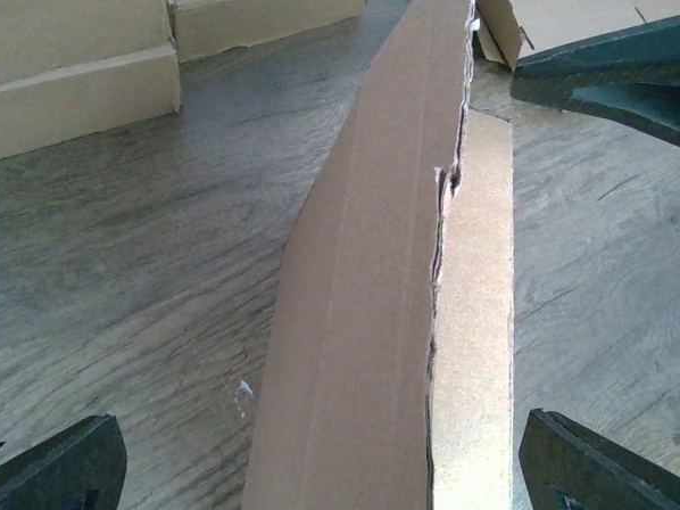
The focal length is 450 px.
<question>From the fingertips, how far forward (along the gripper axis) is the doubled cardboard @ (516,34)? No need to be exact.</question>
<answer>0.36 metres</answer>
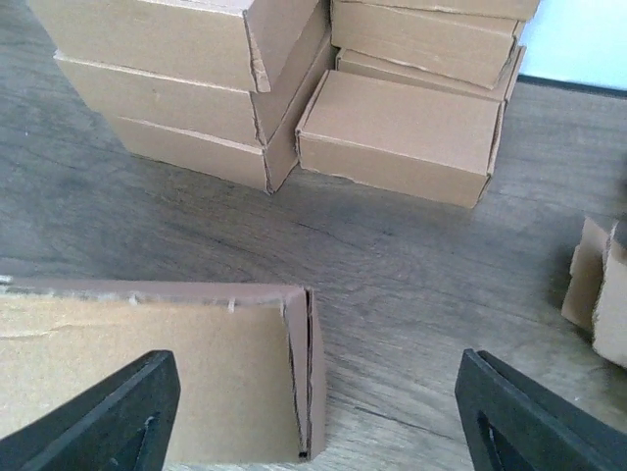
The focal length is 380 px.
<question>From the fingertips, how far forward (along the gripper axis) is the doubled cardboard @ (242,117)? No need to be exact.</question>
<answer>0.25 metres</answer>
